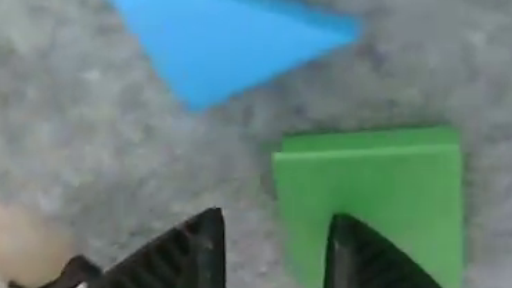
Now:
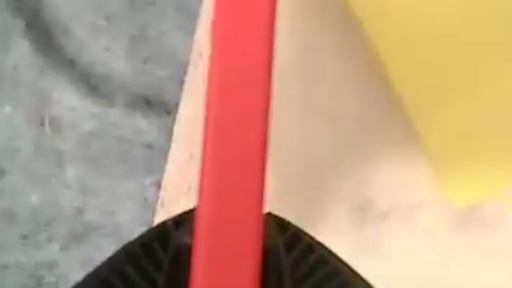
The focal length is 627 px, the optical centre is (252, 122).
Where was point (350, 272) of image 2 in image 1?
on the gripper
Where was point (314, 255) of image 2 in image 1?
on the gripper
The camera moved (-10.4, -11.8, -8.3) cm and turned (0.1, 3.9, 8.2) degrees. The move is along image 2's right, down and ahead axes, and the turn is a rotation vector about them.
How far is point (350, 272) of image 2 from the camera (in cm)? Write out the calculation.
Match in image 1: it moves with the camera, so can't triangulate
Depth: about 10.9 cm
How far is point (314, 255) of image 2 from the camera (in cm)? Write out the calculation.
Match in image 1: it moves with the camera, so can't triangulate
Depth: about 11.3 cm
